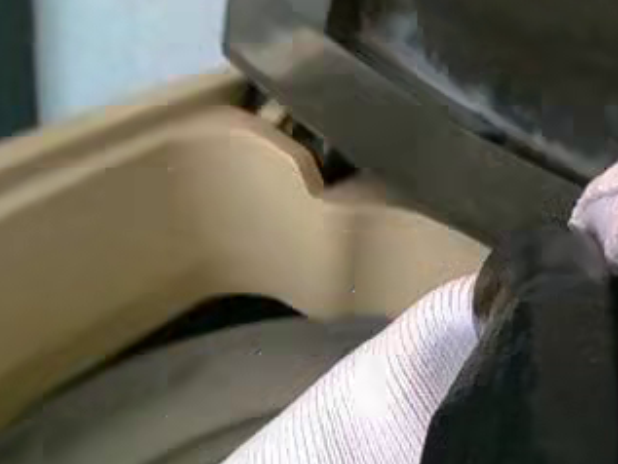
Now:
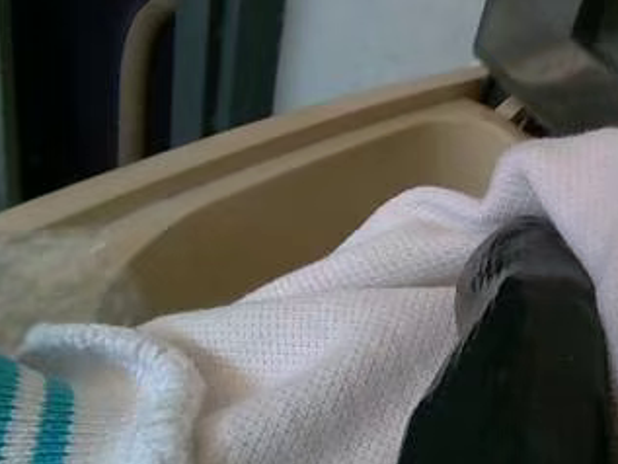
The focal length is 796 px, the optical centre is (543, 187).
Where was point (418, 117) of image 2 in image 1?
[162, 134]
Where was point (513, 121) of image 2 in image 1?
[279, 128]
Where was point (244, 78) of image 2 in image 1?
out of view
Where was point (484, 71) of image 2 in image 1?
[238, 72]
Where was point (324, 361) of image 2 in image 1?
moved
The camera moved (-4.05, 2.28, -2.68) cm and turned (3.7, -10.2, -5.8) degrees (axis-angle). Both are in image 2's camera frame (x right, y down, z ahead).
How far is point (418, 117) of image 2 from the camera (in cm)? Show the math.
Match in image 1: (162, 134)
Lens distortion: small
Corrected for the turn = (162, 134) rotated by (-3.7, 10.2, 5.8) degrees = (329, 158)
Parallax in x = 329 - 418 = -89 px
Pixels from centre = 329 - 543 = -214 px
Depth = (focal length * move right - pixels from centre * move ahead) / parallax = (796 * (-4.05) - (-214) * (-2.68)) / (-89) = (-3223.8 - 573.52) / (-89) = -3797.32 / (-89) = 42.7 cm
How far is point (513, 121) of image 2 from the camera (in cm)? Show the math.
Match in image 1: (279, 128)
Lens distortion: small
Corrected for the turn = (279, 128) rotated by (-3.7, 10.2, 5.8) degrees = (434, 163)
Parallax in x = 434 - 513 = -79 px
Pixels from centre = 434 - 543 = -109 px
Depth = (focal length * move right - pixels from centre * move ahead) / parallax = (796 * (-4.05) - (-109) * (-2.68)) / (-79) = (-3223.8 - 292.12) / (-79) = -3515.92 / (-79) = 44.5 cm
